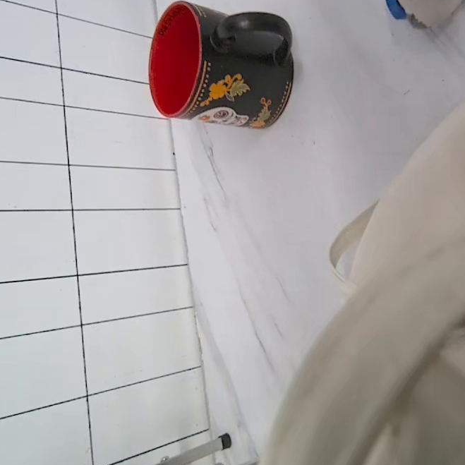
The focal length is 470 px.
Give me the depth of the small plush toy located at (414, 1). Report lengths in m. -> ~0.35 m
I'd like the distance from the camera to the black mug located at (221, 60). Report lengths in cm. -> ~41 cm
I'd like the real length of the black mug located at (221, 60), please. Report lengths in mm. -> ~147 mm
